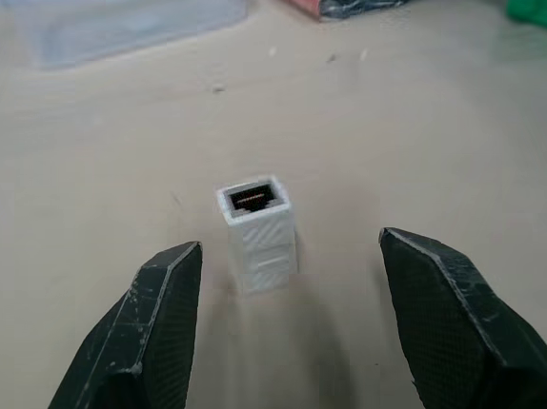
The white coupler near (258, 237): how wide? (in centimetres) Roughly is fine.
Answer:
2cm
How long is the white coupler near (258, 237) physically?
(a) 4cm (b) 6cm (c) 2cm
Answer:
(a) 4cm
